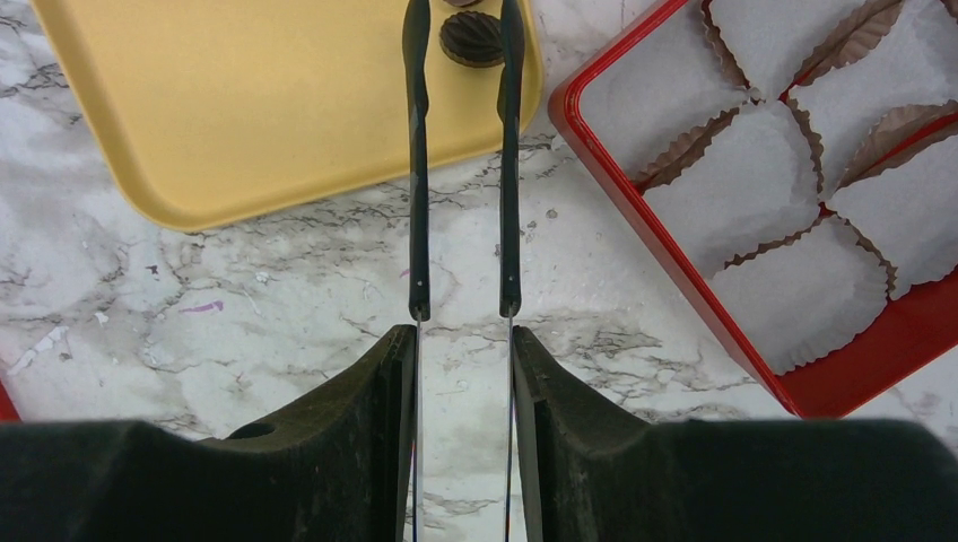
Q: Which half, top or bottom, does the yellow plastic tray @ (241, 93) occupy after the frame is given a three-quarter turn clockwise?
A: Bottom
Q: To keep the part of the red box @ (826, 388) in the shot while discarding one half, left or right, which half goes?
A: Left
